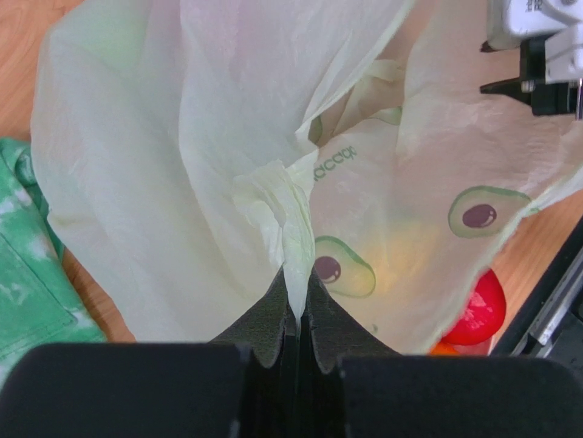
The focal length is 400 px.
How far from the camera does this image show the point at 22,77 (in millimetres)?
341

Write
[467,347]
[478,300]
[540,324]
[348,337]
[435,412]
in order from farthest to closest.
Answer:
[540,324]
[467,347]
[478,300]
[348,337]
[435,412]

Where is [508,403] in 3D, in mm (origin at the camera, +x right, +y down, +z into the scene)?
(17, 14, 30)

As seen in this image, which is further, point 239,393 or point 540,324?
point 540,324

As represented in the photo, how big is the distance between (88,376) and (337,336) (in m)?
0.055

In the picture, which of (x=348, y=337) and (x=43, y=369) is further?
(x=348, y=337)

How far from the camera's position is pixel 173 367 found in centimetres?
3.2

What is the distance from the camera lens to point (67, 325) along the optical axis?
0.326 metres

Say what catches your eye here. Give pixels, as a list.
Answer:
- plastic bag (171, 155)

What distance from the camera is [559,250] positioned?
0.433 meters

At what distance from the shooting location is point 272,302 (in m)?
0.101

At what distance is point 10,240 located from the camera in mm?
309

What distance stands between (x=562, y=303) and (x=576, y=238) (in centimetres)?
7.7

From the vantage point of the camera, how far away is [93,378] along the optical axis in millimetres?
31

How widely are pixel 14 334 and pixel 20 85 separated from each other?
208 millimetres

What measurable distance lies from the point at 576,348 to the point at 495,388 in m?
0.521

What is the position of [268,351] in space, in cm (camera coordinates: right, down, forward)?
(-0.4, 2.4, 7.1)

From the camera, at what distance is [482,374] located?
1.22 inches
